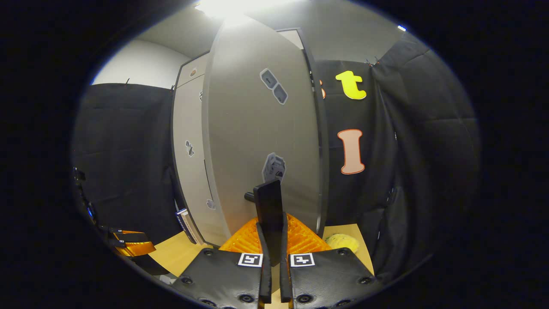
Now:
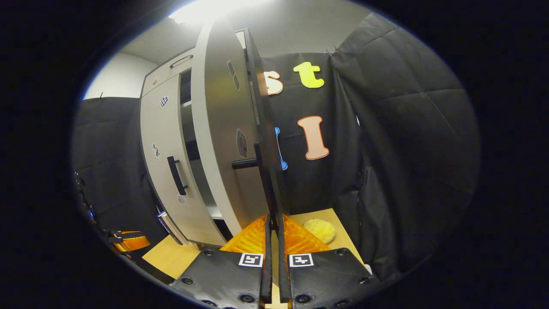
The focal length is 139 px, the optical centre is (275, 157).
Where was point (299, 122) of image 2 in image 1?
[339, 135]
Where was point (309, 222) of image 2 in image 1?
[335, 236]
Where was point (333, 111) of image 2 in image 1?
[373, 126]
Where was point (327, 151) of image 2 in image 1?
[362, 167]
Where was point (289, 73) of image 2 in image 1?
[331, 81]
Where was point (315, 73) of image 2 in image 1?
[357, 83]
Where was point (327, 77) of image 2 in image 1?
[369, 89]
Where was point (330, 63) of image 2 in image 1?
[371, 75]
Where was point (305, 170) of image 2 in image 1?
[338, 183]
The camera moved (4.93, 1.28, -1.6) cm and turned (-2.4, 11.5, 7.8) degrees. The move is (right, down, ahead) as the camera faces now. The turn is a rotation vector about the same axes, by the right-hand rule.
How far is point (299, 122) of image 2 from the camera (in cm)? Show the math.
Match in image 1: (339, 135)
Lens distortion: too large to triangulate
Estimated depth ≈ 84.0 cm
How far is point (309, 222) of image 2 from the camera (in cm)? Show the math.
Match in image 1: (335, 236)
Lens distortion: too large to triangulate
Estimated depth ≈ 61.9 cm
